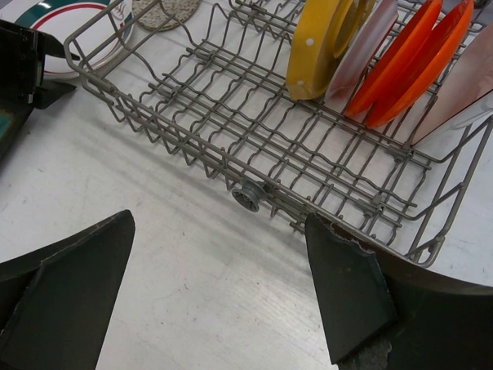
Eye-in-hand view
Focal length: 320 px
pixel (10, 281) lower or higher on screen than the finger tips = lower
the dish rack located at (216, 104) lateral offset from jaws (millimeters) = left by 16
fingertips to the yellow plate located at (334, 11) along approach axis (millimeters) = 212
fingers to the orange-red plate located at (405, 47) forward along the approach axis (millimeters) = 197
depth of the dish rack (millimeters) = 426
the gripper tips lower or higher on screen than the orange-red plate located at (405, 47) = lower
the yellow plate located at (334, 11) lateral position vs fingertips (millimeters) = right by 94
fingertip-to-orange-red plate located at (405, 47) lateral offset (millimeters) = right by 162
